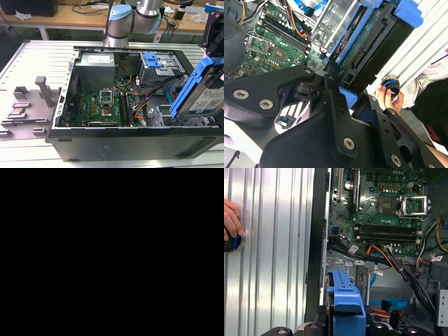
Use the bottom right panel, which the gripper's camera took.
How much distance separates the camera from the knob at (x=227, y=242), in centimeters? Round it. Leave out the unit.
41

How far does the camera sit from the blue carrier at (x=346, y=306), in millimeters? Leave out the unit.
120

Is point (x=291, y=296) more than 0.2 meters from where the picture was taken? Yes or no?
Yes.

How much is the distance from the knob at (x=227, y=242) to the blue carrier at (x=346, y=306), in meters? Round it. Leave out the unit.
0.38

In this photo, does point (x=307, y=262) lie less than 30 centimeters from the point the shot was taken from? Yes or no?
No.

